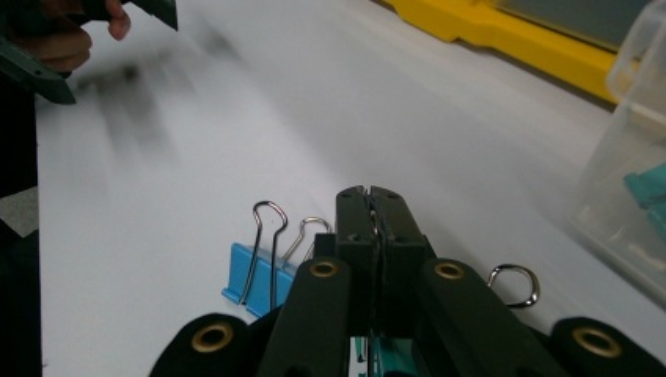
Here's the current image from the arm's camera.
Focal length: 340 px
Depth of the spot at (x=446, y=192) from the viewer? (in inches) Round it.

about 7 in

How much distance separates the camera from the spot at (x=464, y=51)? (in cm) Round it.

about 22 cm

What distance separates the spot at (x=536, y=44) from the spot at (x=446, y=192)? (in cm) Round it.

about 9 cm

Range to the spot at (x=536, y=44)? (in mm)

about 178 mm

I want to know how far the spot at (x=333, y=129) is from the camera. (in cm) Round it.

about 21 cm

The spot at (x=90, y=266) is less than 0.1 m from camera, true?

no

